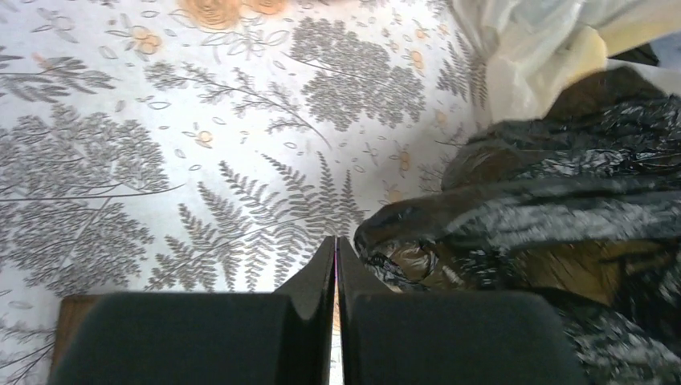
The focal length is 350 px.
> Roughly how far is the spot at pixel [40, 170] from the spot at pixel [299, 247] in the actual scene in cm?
15.5
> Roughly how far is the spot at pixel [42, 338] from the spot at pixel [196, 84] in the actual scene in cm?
16.5
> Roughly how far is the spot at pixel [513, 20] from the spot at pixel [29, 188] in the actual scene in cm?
39.1
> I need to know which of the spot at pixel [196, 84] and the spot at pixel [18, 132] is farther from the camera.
spot at pixel [196, 84]
